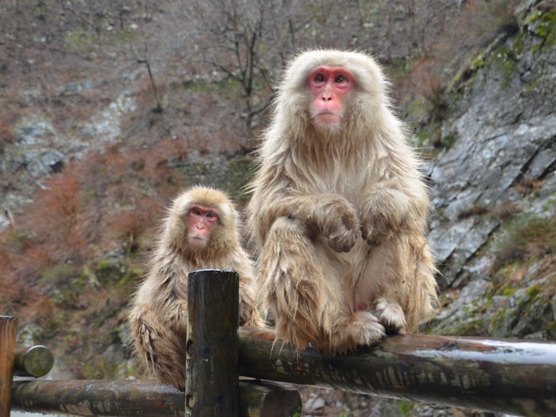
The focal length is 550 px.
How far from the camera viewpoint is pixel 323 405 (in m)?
6.92

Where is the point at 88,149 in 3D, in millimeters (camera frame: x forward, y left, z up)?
(13844, 4769, 1482)

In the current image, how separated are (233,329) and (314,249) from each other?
494 millimetres

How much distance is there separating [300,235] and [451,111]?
24.6 ft

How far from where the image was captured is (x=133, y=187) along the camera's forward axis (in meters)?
11.8

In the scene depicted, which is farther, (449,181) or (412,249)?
(449,181)

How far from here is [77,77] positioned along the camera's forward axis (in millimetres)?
17266

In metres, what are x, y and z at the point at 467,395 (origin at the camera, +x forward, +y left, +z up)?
(1.64, -0.57, -0.56)

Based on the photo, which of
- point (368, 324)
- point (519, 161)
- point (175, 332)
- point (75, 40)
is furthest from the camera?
point (75, 40)

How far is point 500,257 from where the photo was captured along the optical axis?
263 inches

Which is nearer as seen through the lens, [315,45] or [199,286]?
[199,286]

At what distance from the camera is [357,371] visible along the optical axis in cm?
204

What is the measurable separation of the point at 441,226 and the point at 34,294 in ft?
23.5

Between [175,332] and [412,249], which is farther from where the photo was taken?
[175,332]

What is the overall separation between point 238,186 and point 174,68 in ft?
22.0

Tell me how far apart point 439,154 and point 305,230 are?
675 cm

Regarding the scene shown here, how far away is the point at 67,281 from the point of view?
10.0 meters

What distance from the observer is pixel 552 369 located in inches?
55.6

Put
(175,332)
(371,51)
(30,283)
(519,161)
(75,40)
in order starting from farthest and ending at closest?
1. (75,40)
2. (371,51)
3. (30,283)
4. (519,161)
5. (175,332)

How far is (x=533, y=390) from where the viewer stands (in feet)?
4.74

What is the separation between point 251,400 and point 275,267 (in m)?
0.58

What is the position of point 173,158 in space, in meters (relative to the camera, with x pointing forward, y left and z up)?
(12.48, 2.37, 1.14)

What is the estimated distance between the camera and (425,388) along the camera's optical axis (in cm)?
177
